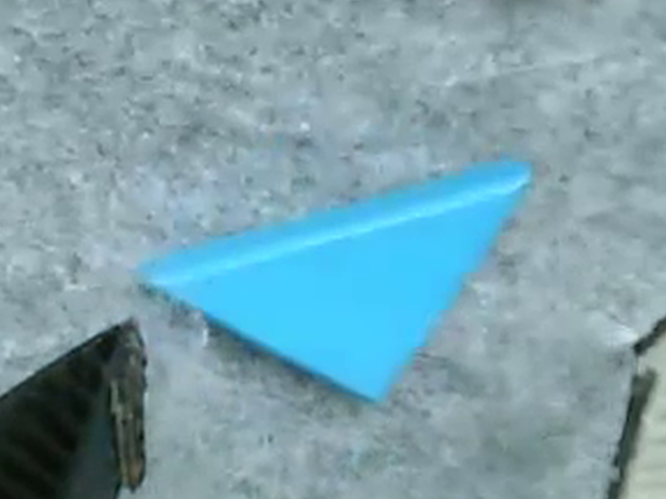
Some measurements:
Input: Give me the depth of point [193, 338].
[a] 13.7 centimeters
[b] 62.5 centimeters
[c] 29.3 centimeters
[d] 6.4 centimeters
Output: a
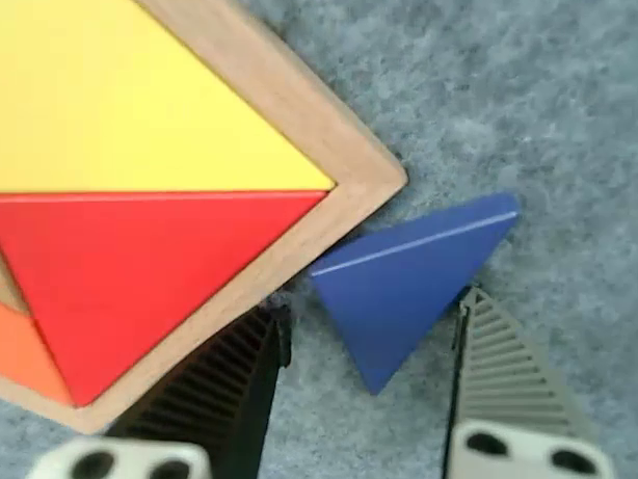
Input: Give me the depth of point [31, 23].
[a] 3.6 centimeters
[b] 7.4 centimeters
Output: b
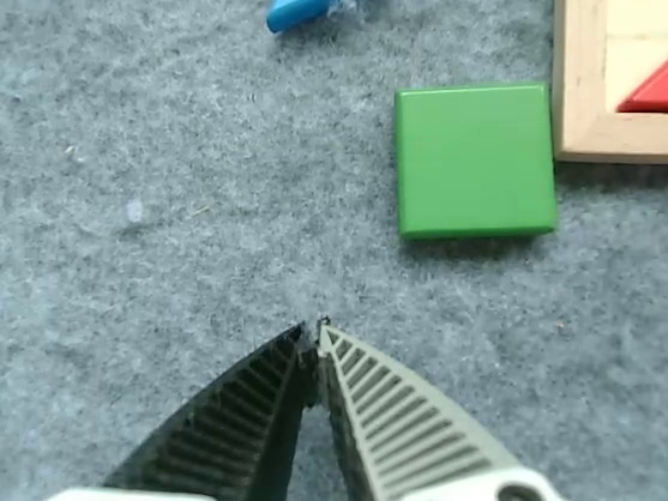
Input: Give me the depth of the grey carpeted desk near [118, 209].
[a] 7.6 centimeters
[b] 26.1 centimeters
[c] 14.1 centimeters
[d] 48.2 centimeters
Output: c
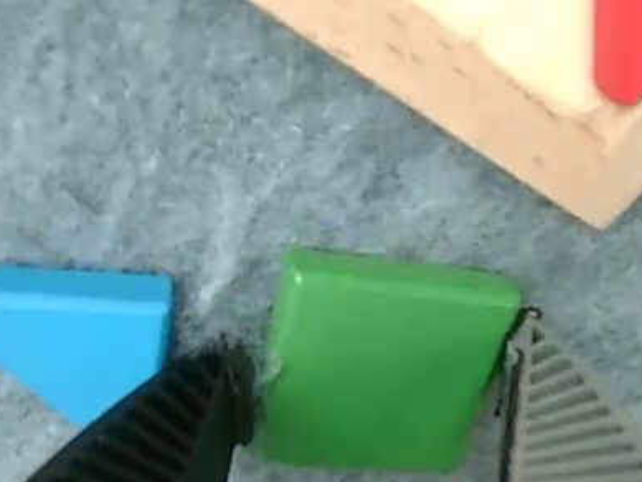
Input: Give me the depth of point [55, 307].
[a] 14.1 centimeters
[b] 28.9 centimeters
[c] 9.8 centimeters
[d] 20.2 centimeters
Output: c
